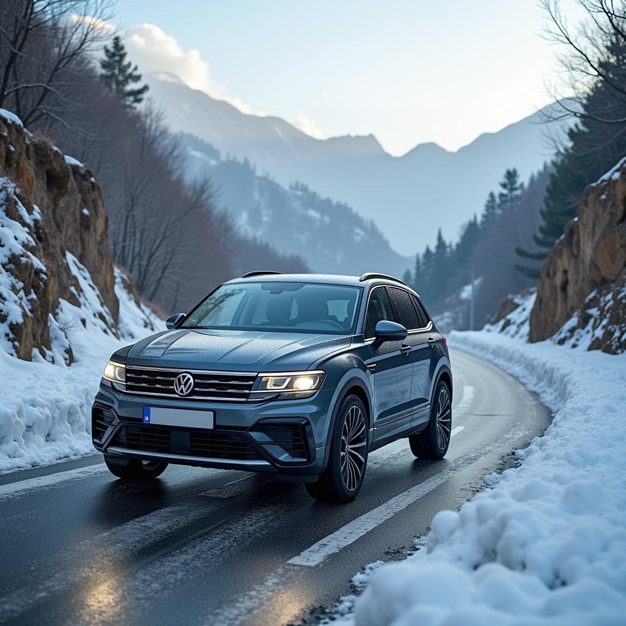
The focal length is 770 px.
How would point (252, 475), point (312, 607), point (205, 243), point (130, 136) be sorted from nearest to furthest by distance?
point (312, 607) → point (252, 475) → point (130, 136) → point (205, 243)

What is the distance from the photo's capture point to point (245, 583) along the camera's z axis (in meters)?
4.33

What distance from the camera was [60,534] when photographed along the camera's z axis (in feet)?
17.0

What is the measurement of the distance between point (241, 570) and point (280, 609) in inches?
26.0

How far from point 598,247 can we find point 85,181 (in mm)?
16019

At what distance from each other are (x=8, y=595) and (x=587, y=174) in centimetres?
4766

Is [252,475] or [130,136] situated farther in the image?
[130,136]

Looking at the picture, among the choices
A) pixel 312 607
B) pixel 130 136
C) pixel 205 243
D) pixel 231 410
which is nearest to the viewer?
pixel 312 607

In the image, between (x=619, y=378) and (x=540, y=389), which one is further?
(x=540, y=389)

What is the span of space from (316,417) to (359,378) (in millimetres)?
793

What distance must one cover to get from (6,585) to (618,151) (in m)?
41.3

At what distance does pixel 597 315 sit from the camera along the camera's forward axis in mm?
24594

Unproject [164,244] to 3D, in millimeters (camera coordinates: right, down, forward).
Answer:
(-9100, -4184, 47469)

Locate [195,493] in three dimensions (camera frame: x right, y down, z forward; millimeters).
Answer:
(-994, 1529, 6566)

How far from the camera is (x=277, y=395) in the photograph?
5672 millimetres

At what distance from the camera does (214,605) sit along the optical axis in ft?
13.0

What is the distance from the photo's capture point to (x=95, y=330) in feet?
55.3

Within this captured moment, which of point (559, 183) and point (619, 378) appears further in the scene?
point (559, 183)

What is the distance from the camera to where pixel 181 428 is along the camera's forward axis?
5.69 meters

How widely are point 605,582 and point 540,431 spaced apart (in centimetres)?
842

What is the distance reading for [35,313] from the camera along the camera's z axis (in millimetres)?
12633

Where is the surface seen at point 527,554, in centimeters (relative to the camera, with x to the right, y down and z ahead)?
(96, 108, 345)

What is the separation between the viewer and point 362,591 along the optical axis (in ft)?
13.8
